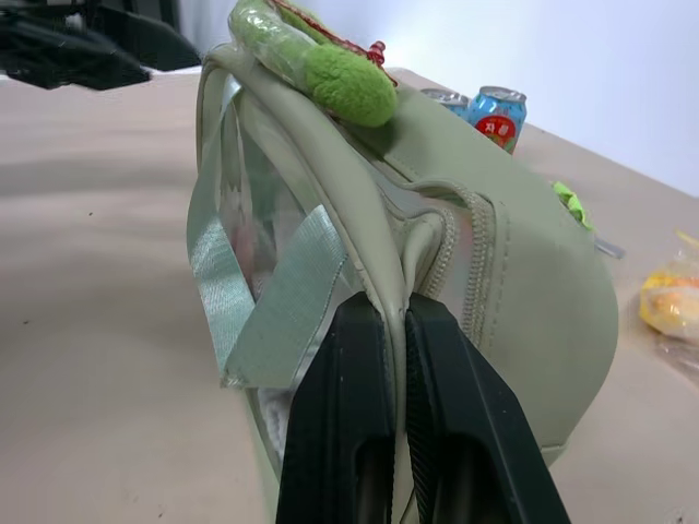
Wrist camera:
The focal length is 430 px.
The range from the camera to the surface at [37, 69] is 21.0 centimetres.
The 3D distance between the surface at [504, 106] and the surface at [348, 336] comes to 47.5 centimetres.
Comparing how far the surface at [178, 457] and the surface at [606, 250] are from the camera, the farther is the surface at [606, 250].
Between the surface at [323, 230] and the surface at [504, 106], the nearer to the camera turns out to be the surface at [323, 230].
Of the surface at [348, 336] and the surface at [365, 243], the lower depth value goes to the surface at [348, 336].
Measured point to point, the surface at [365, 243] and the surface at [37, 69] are 21.4 centimetres apart.
